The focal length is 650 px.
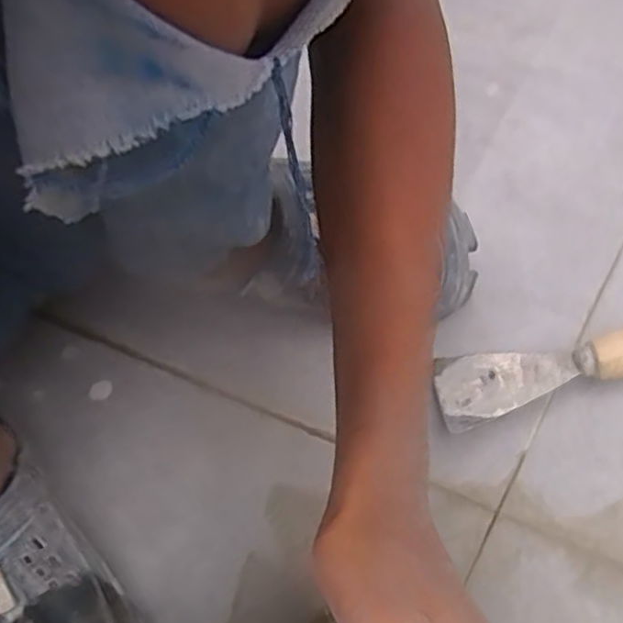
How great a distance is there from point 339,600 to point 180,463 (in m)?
0.23

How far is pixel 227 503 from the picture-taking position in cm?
40.5

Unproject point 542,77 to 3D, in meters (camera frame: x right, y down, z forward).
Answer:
(0.210, -0.203, 0.612)

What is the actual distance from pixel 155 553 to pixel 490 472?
206 millimetres

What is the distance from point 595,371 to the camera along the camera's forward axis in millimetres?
395

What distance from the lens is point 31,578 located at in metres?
0.34

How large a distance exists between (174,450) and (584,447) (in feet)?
0.86

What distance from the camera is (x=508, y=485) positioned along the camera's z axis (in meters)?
0.38

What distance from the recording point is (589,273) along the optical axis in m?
0.47

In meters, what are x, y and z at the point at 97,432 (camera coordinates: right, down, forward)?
(-0.134, 0.083, 0.453)

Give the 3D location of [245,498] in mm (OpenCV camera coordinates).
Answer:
(-40, 117, 405)

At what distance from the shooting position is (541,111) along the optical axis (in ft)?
1.92

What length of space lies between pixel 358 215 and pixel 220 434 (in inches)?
7.52

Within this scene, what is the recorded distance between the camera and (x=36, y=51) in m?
0.19

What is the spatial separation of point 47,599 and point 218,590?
84 mm

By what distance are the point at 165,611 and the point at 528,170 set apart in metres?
0.42

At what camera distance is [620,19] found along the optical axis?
65.5 centimetres

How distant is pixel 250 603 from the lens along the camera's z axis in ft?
1.18

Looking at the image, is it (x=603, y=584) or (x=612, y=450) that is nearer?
(x=603, y=584)
